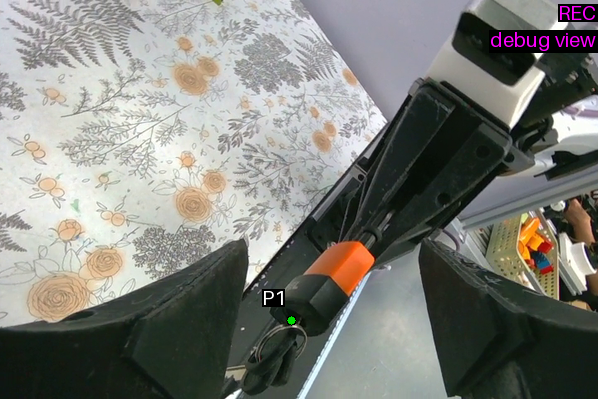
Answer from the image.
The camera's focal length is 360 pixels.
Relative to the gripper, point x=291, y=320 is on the left.
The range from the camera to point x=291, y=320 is one hundred fifty-four millimetres.
